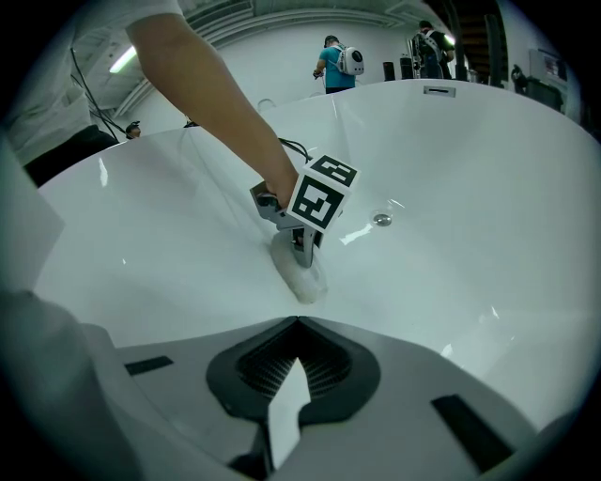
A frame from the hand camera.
From the lens, the spot at pixel column 339, row 318 is about 0.337m away.
Relative to the camera, the spot at pixel column 363, row 231 sits at a depth of 0.481m.
A straight line from the spot at pixel column 327, row 237 to the spot at pixel column 330, row 241 would be 0.025m long.
In the real scene, the spot at pixel column 363, row 231 and the spot at pixel column 289, row 273 are separated by 0.332m, point to point.
